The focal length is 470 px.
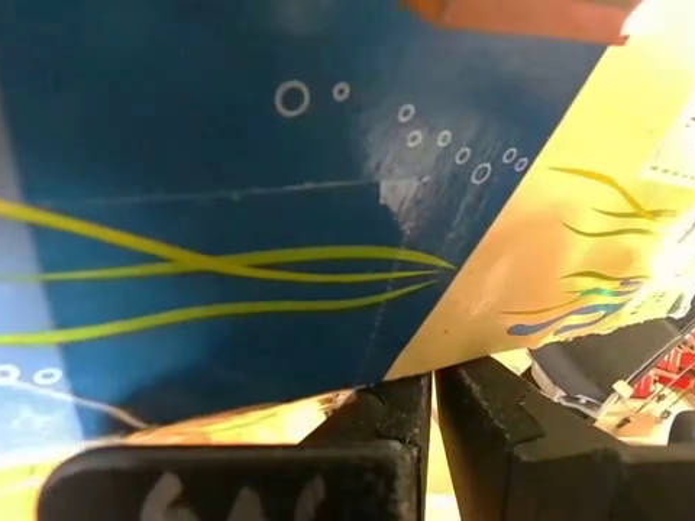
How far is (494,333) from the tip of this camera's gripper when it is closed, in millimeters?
27

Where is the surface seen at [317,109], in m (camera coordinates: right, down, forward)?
(-0.003, -0.016, 0.050)

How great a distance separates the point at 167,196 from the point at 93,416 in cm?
3.1

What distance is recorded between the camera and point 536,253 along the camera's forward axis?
75 mm

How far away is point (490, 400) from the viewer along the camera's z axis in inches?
2.67

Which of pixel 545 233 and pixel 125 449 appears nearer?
pixel 125 449

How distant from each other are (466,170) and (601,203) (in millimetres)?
29

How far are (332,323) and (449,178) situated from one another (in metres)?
0.026

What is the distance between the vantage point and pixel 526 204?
68 mm

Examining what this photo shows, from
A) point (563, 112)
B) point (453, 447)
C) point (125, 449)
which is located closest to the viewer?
point (125, 449)

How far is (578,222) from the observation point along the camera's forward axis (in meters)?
0.074

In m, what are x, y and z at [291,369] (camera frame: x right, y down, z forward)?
(-0.008, 0.016, 0.069)

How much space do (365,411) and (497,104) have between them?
4.5 centimetres

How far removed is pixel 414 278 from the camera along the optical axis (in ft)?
0.223

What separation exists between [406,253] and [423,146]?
0.050 ft

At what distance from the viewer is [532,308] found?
0.270 ft

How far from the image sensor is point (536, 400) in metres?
0.067

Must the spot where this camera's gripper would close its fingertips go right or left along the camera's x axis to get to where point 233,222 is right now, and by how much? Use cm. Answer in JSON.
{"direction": "left", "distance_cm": 3.3}

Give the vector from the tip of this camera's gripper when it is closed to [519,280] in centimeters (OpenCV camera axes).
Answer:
(0.9, -1.7, -3.1)

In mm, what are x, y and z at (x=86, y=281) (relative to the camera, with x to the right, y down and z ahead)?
(-27, 2, 52)

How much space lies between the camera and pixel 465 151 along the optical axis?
0.059 m

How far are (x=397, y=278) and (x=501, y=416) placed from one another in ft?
0.079

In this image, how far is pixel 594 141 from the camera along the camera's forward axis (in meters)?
0.066

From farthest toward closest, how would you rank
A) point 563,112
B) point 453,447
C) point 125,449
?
point 453,447, point 563,112, point 125,449
